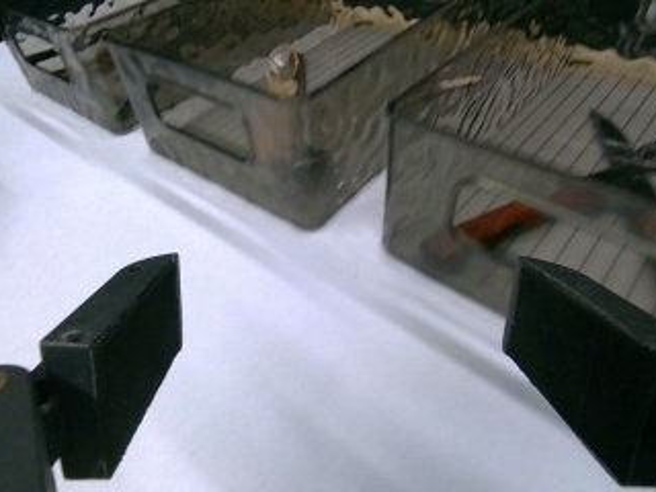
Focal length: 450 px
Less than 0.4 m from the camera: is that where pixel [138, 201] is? Yes.
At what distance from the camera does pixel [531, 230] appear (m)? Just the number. 0.227
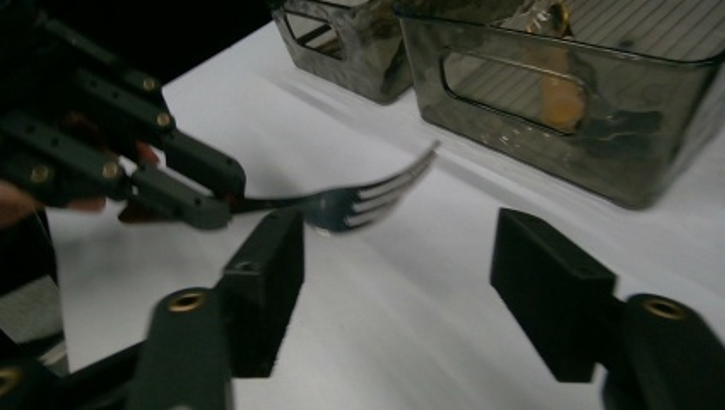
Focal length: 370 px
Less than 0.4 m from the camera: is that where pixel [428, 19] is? Yes.
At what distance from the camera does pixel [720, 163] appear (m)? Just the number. 0.175
